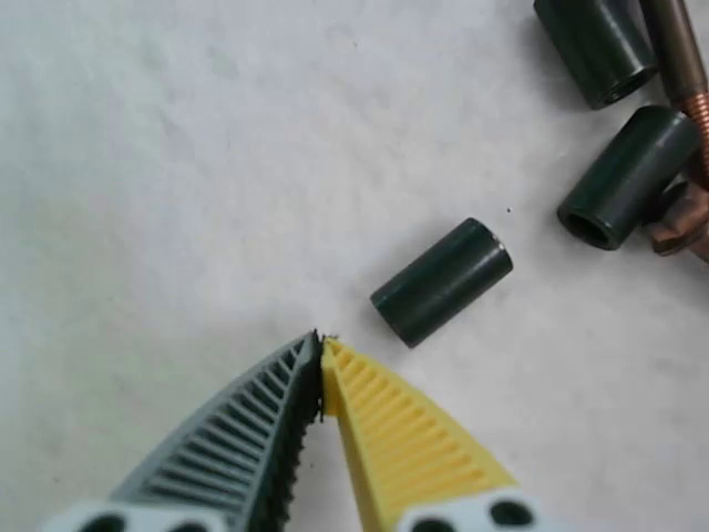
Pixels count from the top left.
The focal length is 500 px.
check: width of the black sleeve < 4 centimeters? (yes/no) yes
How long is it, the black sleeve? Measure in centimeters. 3.8 centimeters
